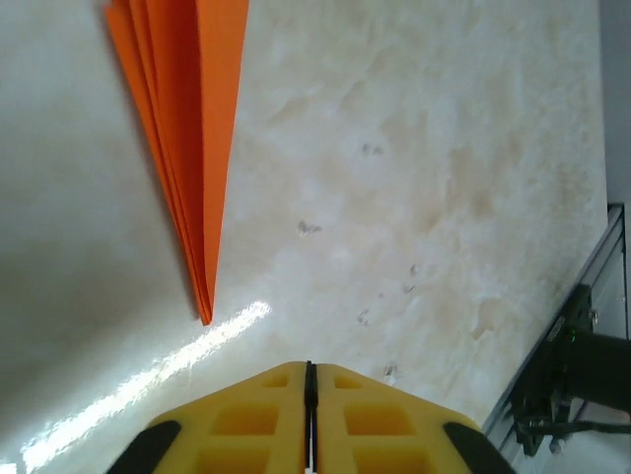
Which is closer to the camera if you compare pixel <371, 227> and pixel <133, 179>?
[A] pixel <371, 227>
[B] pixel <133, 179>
B
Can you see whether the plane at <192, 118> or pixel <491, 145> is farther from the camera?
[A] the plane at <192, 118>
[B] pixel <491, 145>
B
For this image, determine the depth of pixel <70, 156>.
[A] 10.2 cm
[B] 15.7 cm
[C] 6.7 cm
A
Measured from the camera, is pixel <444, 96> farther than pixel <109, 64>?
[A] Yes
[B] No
A
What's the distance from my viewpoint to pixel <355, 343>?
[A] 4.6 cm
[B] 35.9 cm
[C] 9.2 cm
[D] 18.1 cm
D
